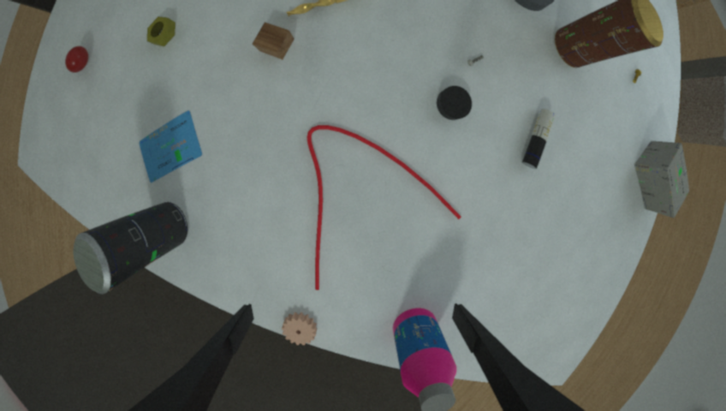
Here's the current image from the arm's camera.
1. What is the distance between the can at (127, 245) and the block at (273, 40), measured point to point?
I'd say 22.0 cm.
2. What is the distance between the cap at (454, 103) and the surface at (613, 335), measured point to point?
I'd say 265.9 cm.
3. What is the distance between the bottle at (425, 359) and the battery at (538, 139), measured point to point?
I'd say 24.2 cm.
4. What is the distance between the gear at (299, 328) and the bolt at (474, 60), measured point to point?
I'd say 34.1 cm.
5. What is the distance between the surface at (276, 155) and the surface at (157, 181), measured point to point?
I'd say 15.6 cm.
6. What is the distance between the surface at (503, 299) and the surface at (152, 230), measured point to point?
I'd say 39.1 cm.
